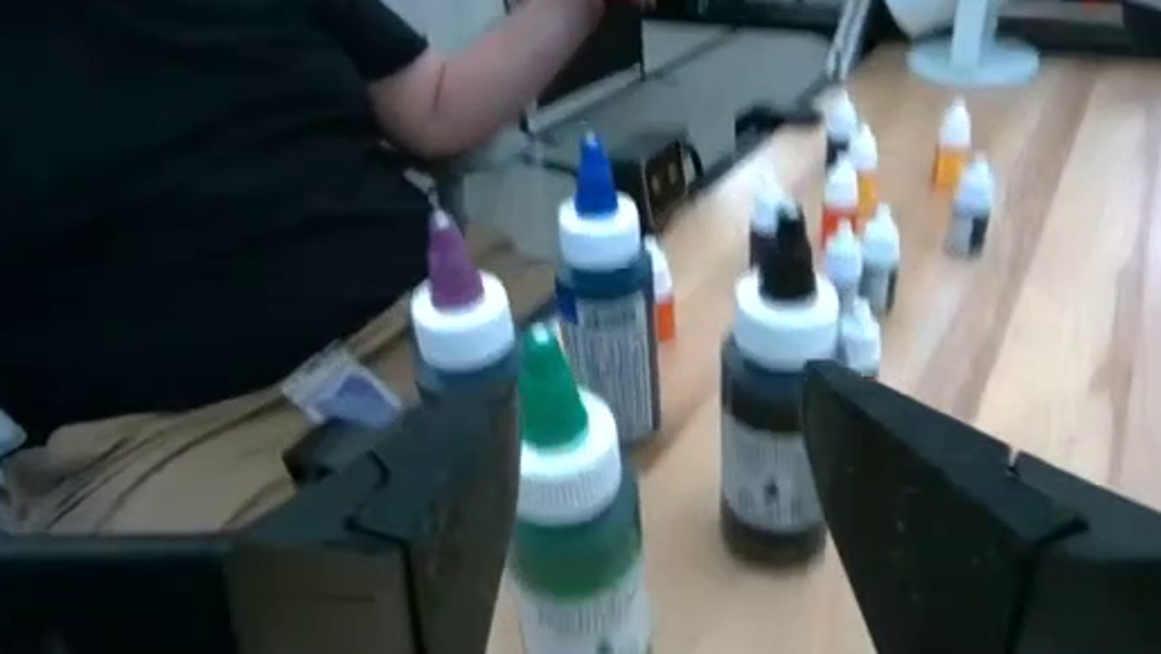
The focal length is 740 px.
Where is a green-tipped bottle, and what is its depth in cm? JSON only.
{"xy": [569, 485], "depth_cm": 15.4}
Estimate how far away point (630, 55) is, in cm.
333.2
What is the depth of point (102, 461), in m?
0.58
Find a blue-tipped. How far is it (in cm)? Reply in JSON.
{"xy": [603, 305], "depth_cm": 24.9}
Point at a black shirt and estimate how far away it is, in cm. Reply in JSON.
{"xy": [140, 145], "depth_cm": 56.9}
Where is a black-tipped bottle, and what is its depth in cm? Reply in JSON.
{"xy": [778, 418], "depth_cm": 20.1}
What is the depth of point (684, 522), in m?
0.25
